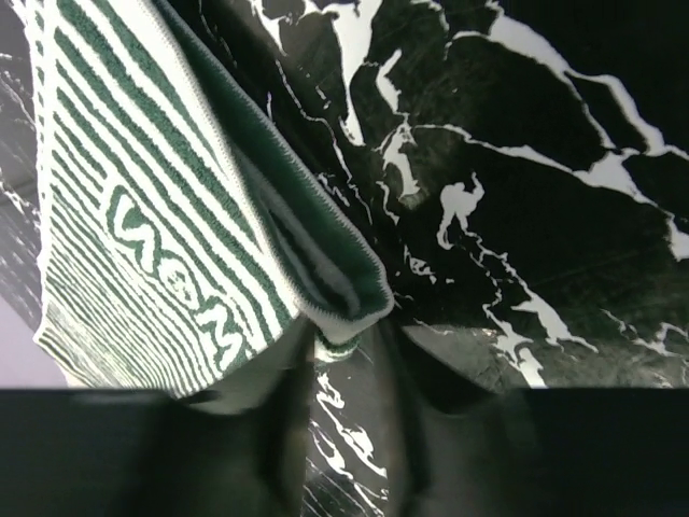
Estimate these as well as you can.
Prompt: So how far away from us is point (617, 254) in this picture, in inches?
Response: Close to 3.6 in.

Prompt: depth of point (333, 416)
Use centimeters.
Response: About 21.7 cm from the camera.

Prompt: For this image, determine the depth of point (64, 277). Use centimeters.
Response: Approximately 34.1 cm.

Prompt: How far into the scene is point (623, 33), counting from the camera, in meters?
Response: Estimated at 0.071 m.

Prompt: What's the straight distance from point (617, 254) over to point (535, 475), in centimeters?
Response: 7.8 cm

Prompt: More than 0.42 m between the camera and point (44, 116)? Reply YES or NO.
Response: NO

